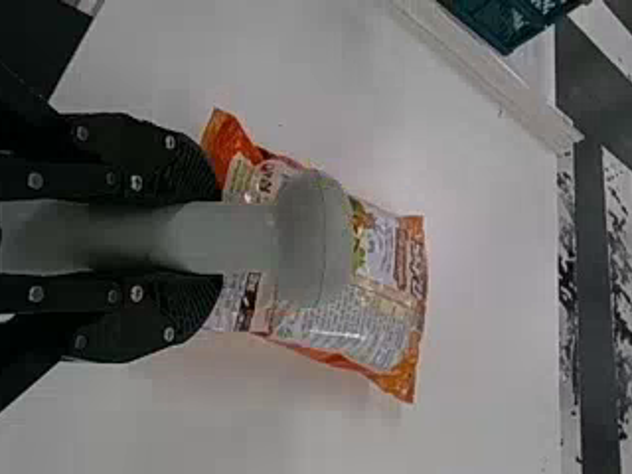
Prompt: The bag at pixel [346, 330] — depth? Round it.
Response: Around 0.31 metres

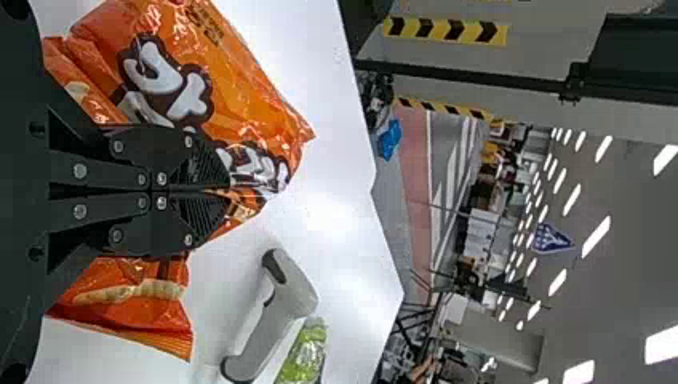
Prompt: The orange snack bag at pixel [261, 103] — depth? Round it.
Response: Around 0.26 metres

